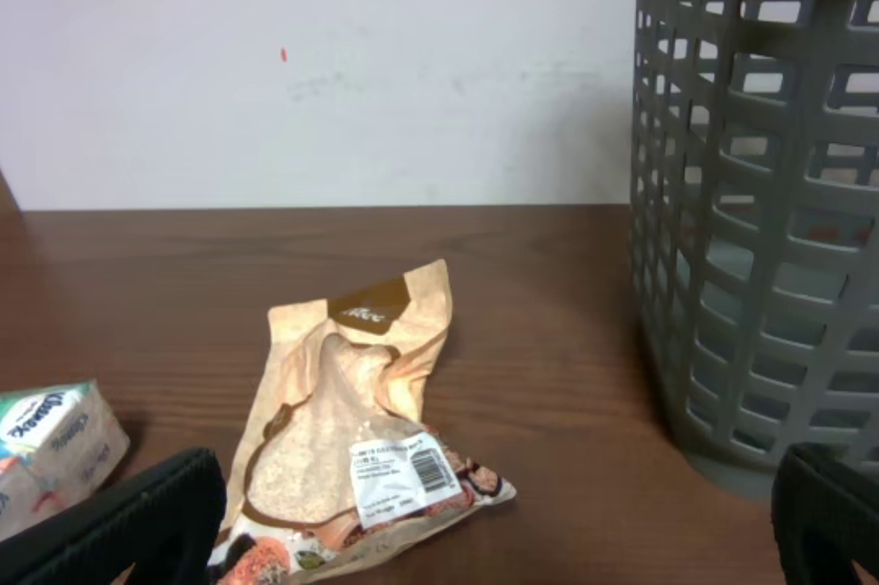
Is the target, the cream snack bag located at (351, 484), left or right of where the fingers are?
Left.
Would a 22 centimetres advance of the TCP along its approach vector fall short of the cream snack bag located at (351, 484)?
No.
